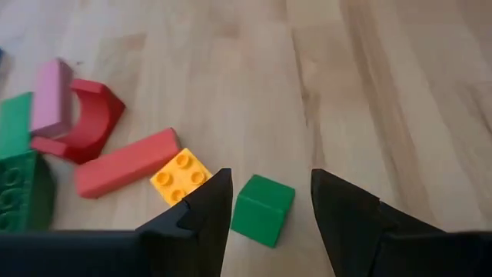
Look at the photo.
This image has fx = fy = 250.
> Once the image is turned upside down by a half-turn rotation, is the long lime-green block @ (16, 106) on the left or right of the yellow block @ (183, 174)?
Options: right | left
right
> Starting a slow downward pan at the top of the picture, which would a viewer see before the other: the long lime-green block @ (16, 106) or the small green block @ (265, 197)?
Options: the long lime-green block | the small green block
the long lime-green block
> If this photo were flipped horizontally, would the long pink block @ (51, 102) appear on the left or right side of the gripper?
Options: right | left
right
> Reading the photo row by row from the bottom, which of the yellow block @ (183, 174) or the long pink block @ (51, 102) would you reach first?
Options: the long pink block | the yellow block
the yellow block
> When shrinking the frame from the right edge only, which survives the crop longest, the small green block @ (265, 197) or the long lime-green block @ (16, 106)?
Options: the long lime-green block | the small green block
the long lime-green block
> If this photo were placed immediately to the left of another photo, would the long pink block @ (51, 102) be closer to the join than to this photo's outer edge?
Options: yes | no
no
